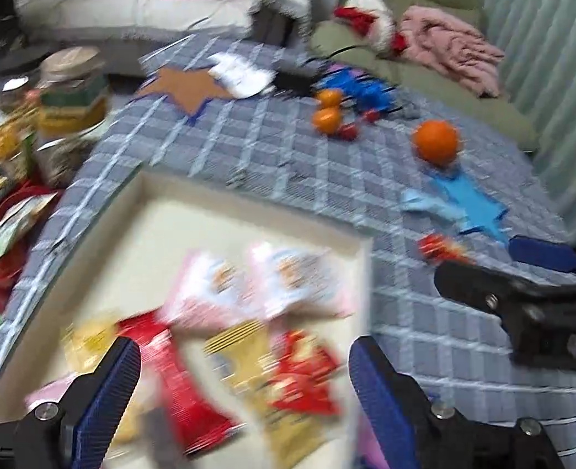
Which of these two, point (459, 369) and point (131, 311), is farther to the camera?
point (459, 369)

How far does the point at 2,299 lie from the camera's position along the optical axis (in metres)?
0.315

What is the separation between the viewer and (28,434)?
0.172ft

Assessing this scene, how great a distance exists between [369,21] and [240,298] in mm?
1178

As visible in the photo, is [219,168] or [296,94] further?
[296,94]

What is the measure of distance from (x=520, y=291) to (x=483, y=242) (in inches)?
11.89

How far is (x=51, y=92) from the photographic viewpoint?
12.23 inches

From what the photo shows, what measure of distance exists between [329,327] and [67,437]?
0.204m

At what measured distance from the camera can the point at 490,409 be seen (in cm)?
23.4

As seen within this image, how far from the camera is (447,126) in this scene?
428 mm

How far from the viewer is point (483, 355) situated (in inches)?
10.58

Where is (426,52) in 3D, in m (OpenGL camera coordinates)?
(0.592, 0.749, -1.182)

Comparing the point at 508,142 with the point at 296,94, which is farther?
the point at 508,142

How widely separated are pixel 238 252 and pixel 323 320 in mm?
85

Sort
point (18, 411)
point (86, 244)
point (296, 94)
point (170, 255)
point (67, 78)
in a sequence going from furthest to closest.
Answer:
point (296, 94) > point (67, 78) > point (170, 255) > point (86, 244) > point (18, 411)

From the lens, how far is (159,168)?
264 millimetres

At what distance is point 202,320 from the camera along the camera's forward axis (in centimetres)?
19.9

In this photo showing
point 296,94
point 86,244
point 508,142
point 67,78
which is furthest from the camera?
point 508,142

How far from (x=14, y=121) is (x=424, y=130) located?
65.0cm

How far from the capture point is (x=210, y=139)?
0.357 metres

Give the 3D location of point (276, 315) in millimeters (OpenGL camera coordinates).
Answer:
(-7, -53, -218)

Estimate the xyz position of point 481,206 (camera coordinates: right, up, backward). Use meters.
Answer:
(0.279, 0.043, -0.430)

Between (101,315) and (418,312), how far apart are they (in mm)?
256
